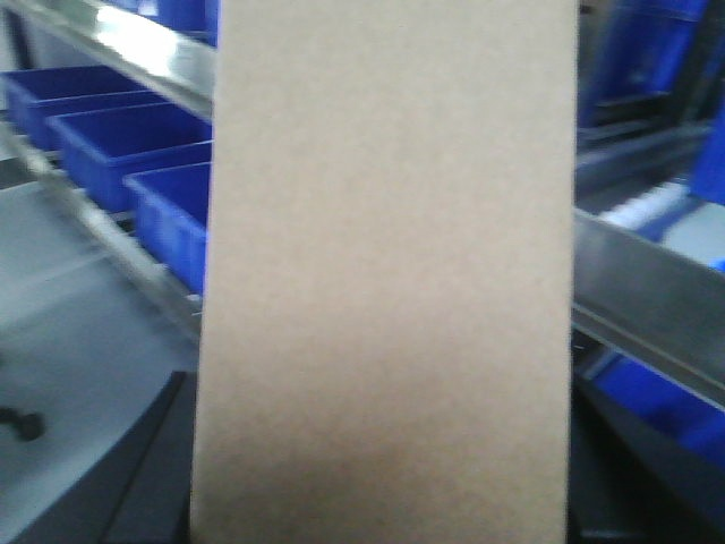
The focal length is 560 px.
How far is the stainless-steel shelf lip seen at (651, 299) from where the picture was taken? Close to 45.8 cm.
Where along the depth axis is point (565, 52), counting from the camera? Roughly 8.0 cm from the viewpoint.
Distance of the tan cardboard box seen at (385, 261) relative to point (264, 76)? 3.0 cm or so.
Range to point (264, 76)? It's roughly 7.7 cm from the lens.
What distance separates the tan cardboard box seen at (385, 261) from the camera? I'd say 7.5 cm.
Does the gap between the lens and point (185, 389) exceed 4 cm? yes
